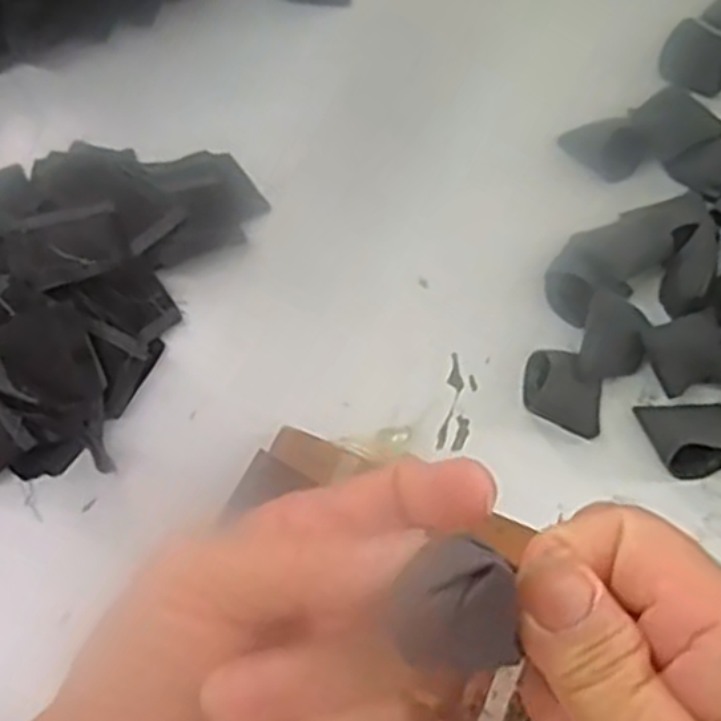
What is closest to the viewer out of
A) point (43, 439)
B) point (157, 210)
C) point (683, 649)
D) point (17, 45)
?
point (683, 649)

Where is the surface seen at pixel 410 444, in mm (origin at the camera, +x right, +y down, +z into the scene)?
(24, 41, 449)

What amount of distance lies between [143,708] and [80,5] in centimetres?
45.3

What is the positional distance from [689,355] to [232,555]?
0.309 meters

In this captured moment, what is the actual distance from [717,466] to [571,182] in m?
0.175

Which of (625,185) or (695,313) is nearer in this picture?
(695,313)

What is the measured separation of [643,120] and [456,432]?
206 millimetres

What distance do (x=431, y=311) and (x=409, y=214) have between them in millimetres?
61

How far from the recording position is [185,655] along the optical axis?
19.8 centimetres

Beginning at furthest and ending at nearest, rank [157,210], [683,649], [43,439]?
[157,210] > [43,439] > [683,649]

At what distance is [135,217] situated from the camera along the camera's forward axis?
0.483 meters

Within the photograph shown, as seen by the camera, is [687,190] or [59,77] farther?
[59,77]

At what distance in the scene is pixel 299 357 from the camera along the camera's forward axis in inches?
19.05

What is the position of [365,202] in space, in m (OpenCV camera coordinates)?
(0.003, -0.087, 0.525)

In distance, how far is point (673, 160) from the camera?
0.514 metres

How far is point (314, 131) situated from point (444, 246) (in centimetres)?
10.8

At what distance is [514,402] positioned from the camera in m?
0.467

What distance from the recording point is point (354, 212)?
1.713 feet

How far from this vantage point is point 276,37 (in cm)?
57.2

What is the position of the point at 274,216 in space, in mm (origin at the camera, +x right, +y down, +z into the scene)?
(-47, -79, 519)

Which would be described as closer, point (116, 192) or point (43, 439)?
point (43, 439)

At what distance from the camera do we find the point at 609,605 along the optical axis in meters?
0.195

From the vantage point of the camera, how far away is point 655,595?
19.6 centimetres
